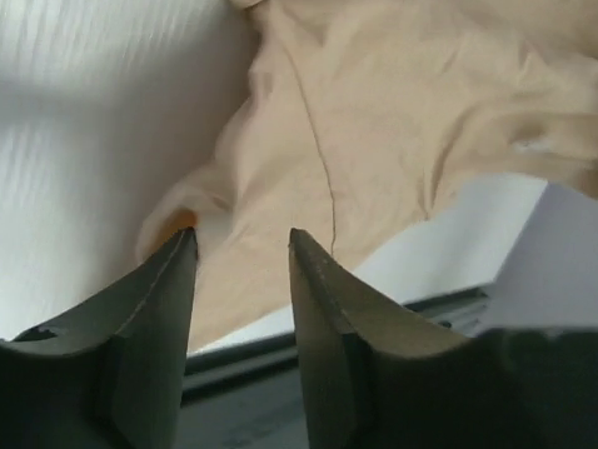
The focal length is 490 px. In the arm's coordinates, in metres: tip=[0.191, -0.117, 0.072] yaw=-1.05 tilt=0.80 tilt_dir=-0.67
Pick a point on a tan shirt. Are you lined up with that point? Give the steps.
Tan shirt: pixel (405, 60)
Spot straight below the gripper: (126, 156)
Error right in the image ~ 0.161 m
Error up in the image ~ 0.000 m
Image right, in the arm's axes = (cos(yaw), sin(yaw)) = (cos(-1.05), sin(-1.05)) = (0.498, -0.867)
Image up, in the arm's axes = (-sin(yaw), cos(yaw)) = (0.867, 0.498)
Move = error right * image right + error up * image up = 0.161 * (0.498, -0.867) + 0.000 * (0.867, 0.498) = (0.080, -0.140) m
Target = tip + move = (0.191, -0.117) + (0.080, -0.140) = (0.271, -0.257) m
Length of the move = sqrt(0.080**2 + (-0.140)**2) = 0.161 m
Lined up (within 0.02 m)? 0.161 >= 0.02, so no
